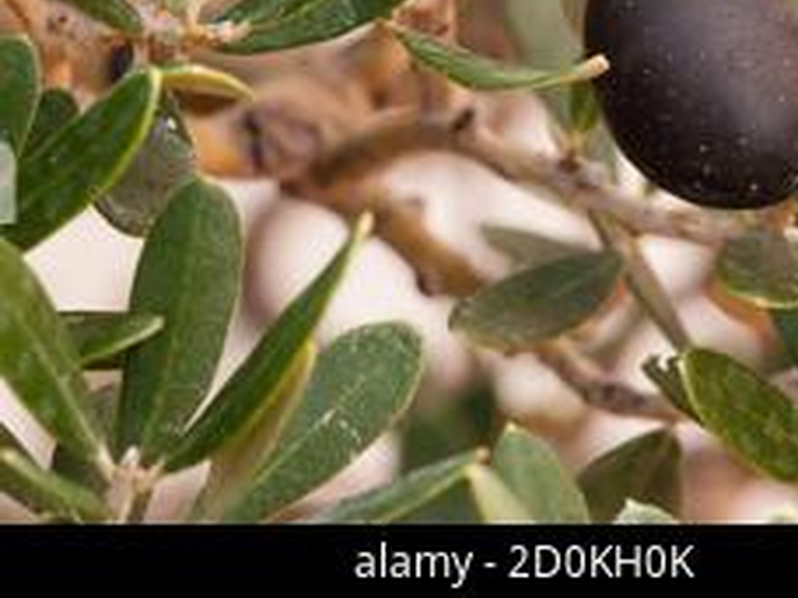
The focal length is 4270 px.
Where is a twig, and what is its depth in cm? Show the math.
Pixel: (442, 134)
Opposite edges: (218, 120), (743, 218)
Apparent size = √((743 − 218)² + (218 − 120)²) = 534 px
Real size ≈ 4.5 cm
Depth = focal length × real size / apparent size = 4270 × 4.5 / 534 = 36.0 cm
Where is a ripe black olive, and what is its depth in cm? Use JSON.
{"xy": [705, 71], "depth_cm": 29.6}
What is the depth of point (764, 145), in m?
0.30
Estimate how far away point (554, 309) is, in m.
0.34
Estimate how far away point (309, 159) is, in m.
0.38
